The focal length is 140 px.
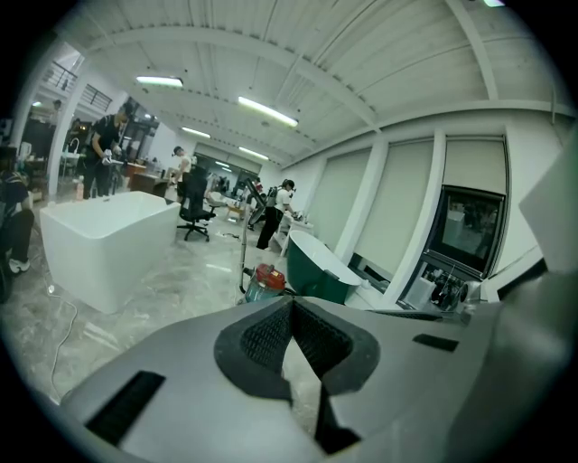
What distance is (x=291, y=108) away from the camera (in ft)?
7.39

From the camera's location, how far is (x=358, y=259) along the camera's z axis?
7.014ft

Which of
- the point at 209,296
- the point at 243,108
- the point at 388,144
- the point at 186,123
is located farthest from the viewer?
the point at 186,123

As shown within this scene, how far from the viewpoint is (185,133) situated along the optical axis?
388.2 cm

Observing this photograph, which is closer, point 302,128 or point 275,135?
point 302,128

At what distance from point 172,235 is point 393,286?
2.82 meters

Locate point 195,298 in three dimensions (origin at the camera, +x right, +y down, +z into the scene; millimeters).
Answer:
(-850, 623, 994)

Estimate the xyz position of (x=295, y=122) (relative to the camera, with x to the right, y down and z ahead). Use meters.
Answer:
(0.088, -2.008, 2.194)

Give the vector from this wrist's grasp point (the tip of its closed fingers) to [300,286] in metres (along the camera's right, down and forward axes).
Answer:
(0.110, 0.682, 1.566)

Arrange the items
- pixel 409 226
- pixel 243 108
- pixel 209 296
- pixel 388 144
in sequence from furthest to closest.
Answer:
pixel 243 108, pixel 388 144, pixel 409 226, pixel 209 296

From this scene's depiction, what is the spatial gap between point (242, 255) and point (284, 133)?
10.714 ft

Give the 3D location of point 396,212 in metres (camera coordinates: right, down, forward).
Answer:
(1.399, -0.213, 1.539)

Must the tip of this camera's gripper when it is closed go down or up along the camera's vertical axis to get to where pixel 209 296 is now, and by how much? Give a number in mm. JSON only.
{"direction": "down", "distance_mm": 583}

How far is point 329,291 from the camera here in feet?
4.42

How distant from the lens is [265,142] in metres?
4.54

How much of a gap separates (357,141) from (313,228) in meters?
2.06

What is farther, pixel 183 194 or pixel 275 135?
pixel 275 135

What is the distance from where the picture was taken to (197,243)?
6.216ft

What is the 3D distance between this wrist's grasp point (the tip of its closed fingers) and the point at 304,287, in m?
1.67

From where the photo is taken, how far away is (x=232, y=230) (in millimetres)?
3219

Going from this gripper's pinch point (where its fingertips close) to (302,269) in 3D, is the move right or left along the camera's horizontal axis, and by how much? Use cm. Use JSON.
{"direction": "right", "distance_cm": 12.9}

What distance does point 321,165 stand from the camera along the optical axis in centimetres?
338.5

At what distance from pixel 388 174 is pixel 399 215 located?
2.329ft

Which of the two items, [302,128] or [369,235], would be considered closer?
[369,235]

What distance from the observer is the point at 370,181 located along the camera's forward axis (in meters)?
1.82

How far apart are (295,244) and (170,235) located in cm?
168.7

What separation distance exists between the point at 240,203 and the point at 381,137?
3.92 meters
